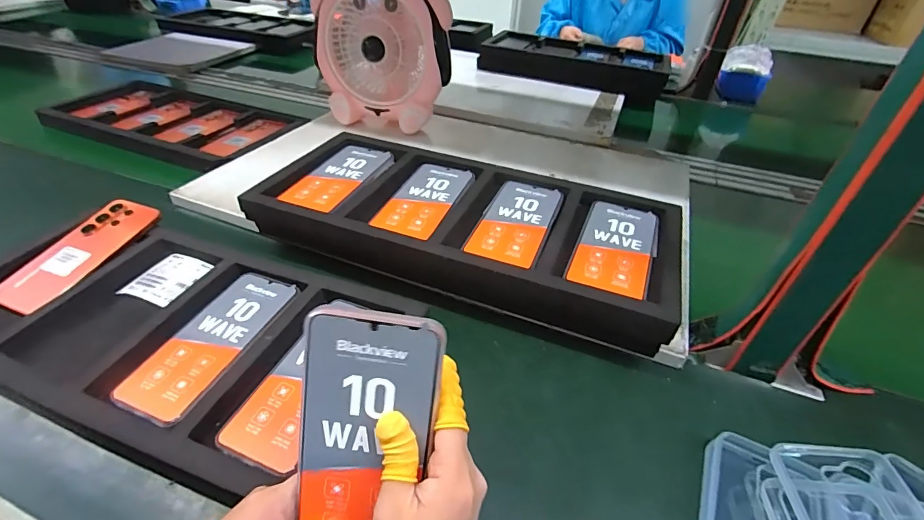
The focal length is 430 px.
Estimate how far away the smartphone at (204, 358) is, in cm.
42.2
